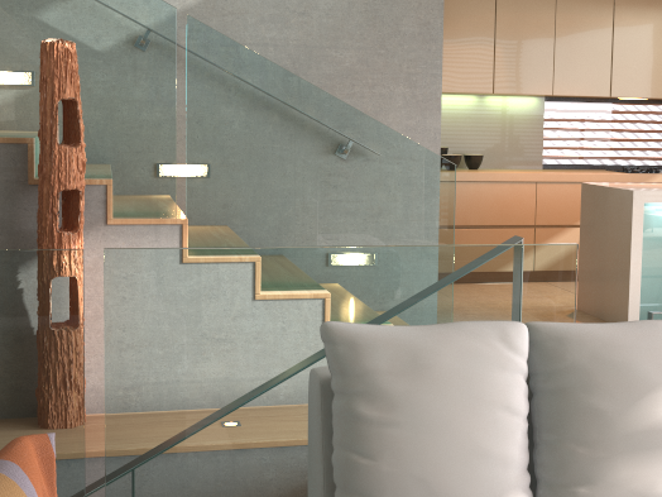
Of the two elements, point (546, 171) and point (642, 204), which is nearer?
point (642, 204)

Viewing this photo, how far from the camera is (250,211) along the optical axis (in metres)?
5.15

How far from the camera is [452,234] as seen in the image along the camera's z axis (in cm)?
535

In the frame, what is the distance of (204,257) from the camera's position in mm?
2995

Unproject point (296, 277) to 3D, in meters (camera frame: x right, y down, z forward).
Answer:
(-0.09, 0.08, 3.05)

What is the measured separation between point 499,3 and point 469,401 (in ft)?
23.0

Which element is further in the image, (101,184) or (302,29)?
(302,29)

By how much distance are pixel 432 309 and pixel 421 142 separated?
3598mm

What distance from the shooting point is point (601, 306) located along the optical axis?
24.3 ft

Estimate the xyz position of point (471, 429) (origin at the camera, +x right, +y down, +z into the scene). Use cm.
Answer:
(31, 39, 242)

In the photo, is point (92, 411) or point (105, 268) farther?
point (92, 411)

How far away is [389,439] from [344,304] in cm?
75

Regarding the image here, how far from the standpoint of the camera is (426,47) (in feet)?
21.6

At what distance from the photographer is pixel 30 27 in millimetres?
4868

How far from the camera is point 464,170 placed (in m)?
9.22

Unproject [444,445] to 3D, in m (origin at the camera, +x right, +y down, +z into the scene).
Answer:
(0.24, 0.42, 2.40)

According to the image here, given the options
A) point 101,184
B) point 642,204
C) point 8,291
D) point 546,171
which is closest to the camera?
point 8,291

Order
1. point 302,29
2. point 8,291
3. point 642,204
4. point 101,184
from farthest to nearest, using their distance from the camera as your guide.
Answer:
point 642,204
point 302,29
point 101,184
point 8,291

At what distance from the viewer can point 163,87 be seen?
16.4 feet

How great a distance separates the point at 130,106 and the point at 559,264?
2453 mm

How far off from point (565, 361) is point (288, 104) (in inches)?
112

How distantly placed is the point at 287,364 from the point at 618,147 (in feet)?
24.4

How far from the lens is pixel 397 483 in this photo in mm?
2380
